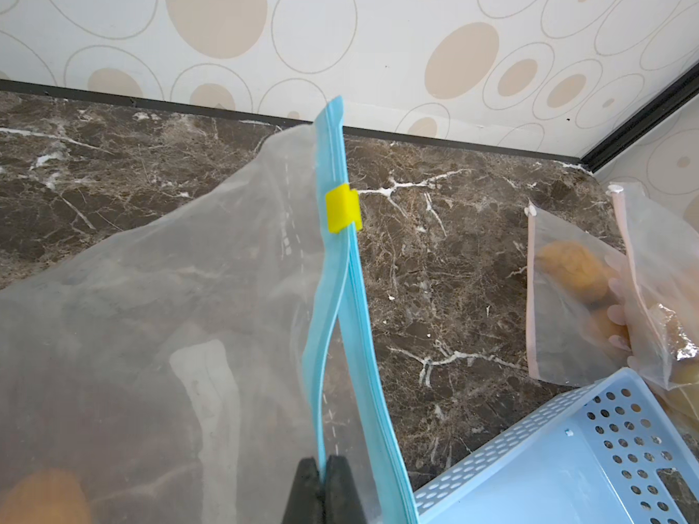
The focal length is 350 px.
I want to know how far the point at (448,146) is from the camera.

approx. 59.6 centimeters

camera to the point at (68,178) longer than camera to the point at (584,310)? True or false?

false

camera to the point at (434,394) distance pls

approx. 36.6 centimeters

